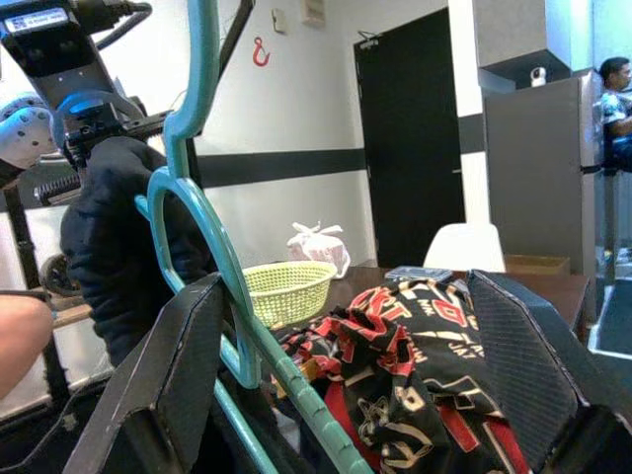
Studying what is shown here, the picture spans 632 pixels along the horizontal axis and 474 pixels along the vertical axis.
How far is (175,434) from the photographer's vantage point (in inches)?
2.74

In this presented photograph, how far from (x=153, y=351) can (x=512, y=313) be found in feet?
0.245

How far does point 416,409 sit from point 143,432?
39.0 centimetres

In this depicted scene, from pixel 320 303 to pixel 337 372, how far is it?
42.3 cm

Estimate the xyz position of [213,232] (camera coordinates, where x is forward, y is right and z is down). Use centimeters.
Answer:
(10.7, -2.7, 0.0)

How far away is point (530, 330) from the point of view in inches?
3.15

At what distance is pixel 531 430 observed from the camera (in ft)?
0.250

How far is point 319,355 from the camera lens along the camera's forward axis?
0.519 metres

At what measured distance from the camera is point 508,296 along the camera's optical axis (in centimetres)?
9.0

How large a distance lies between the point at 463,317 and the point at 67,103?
539 mm

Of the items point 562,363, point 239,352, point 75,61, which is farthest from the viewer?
point 75,61

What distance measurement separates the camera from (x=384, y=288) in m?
0.690

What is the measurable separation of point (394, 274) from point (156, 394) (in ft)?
3.215

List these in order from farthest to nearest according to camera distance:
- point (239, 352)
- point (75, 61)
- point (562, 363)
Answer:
1. point (75, 61)
2. point (239, 352)
3. point (562, 363)

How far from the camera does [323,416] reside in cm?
10.2

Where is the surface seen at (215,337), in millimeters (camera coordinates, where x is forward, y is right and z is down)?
(94, -24, 25)

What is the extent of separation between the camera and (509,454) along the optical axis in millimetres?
387

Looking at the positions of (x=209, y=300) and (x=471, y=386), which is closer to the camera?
(x=209, y=300)

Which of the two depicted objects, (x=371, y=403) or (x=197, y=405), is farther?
(x=371, y=403)

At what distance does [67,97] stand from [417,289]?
0.520m

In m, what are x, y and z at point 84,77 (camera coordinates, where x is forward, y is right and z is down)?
(0.234, -0.136, -0.091)

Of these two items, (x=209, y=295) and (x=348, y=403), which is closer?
(x=209, y=295)

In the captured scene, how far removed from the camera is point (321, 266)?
1.020m
